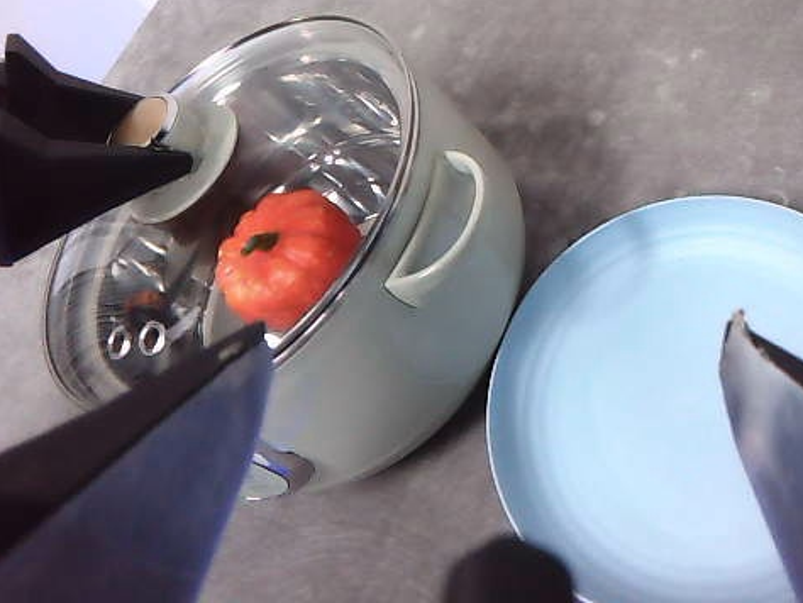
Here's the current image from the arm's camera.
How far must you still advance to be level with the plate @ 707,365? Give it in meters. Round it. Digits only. 0.20
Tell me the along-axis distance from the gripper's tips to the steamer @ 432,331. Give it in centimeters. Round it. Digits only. 20
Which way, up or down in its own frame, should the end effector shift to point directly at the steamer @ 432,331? down
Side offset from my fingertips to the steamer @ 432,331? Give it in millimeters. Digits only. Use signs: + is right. -30
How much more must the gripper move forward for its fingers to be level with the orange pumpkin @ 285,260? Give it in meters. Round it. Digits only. 0.25
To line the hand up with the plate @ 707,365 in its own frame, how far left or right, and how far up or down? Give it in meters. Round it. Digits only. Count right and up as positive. 0.10, -0.14
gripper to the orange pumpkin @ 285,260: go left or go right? left
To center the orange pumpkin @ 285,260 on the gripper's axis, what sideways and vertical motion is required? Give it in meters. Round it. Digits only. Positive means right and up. -0.11, -0.11
